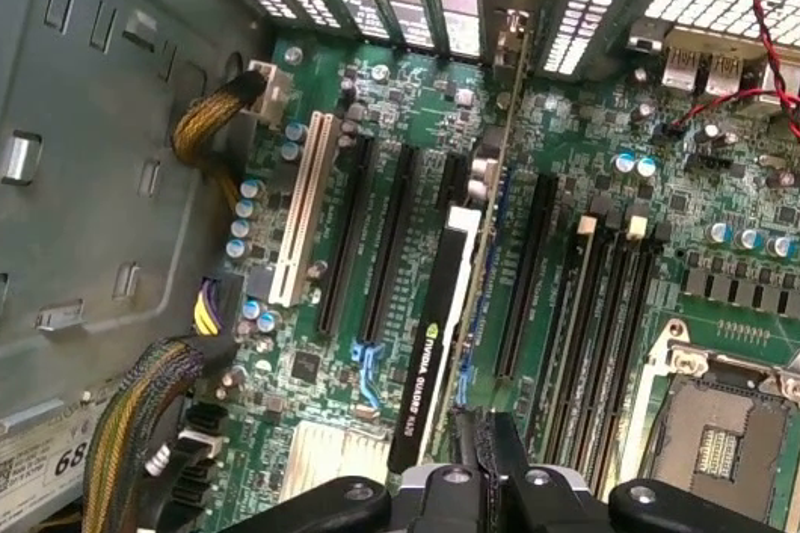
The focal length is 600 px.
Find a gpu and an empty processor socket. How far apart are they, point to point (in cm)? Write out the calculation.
Gpu: at (446, 335), depth ≈ 19.0 cm
Empty processor socket: at (726, 432), depth ≈ 25.1 cm
Difference in the image plane ≈ 13.3 cm
Depth difference = 25.1 - 19.0 = 6.1 cm
Distance = sqrt(difference in the image plane^2 + depth difference^2) = sqrt(13.3^2 + 6.1^2) = 14.6 cm
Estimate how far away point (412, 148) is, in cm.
26.1
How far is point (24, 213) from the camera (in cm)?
16.1
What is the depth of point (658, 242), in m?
0.243
